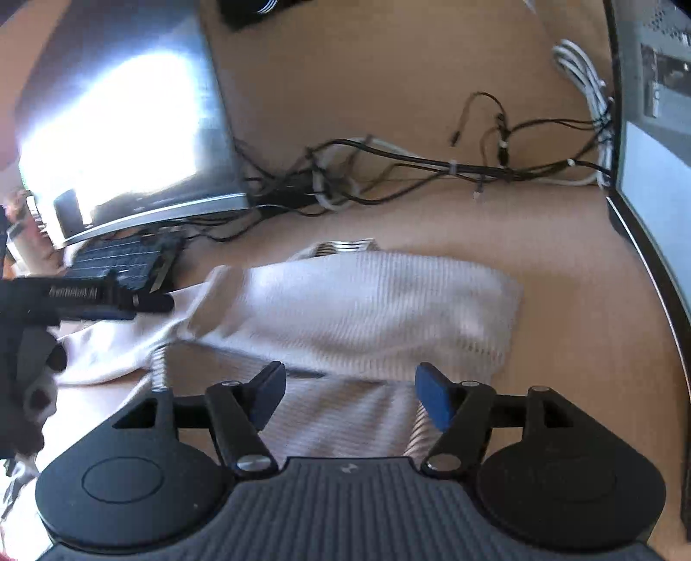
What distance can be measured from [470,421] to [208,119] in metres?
0.288

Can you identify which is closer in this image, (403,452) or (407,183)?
(403,452)

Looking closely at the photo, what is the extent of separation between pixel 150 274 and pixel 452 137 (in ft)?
1.378

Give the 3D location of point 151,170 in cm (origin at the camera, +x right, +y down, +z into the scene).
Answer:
(-22.5, -13.5, 29.9)

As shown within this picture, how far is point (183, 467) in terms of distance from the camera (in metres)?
0.049

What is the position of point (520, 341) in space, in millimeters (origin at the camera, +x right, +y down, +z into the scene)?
(126, 38, 216)

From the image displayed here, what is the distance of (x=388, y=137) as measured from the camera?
389mm

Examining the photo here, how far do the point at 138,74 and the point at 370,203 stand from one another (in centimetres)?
31.6

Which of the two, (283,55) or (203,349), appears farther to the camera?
(283,55)

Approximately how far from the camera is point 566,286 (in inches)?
9.34

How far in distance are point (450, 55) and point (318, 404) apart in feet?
1.267

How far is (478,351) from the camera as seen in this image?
19.6cm

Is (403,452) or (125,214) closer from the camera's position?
(403,452)

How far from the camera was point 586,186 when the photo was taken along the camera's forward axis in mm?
330

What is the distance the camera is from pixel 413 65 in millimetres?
317

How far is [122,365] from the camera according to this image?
28.7 centimetres

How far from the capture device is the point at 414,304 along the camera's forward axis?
23.7 centimetres

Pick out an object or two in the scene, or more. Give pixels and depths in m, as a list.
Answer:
- desk [389,86]: 0.345 m
